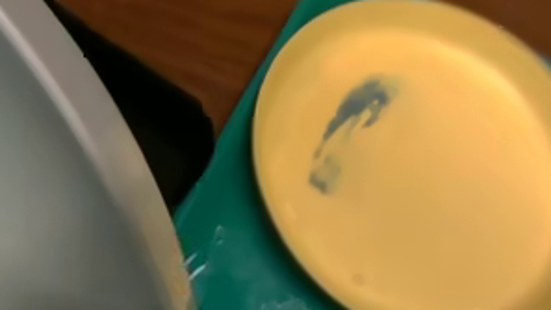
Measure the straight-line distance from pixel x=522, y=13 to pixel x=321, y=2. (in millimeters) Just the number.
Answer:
139
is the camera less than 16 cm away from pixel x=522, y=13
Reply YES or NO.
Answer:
NO
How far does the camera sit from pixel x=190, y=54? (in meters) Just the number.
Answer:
0.327
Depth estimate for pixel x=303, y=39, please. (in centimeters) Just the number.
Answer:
33.5
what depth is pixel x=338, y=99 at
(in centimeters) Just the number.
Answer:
33.6
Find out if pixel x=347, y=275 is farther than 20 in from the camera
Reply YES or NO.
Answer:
NO
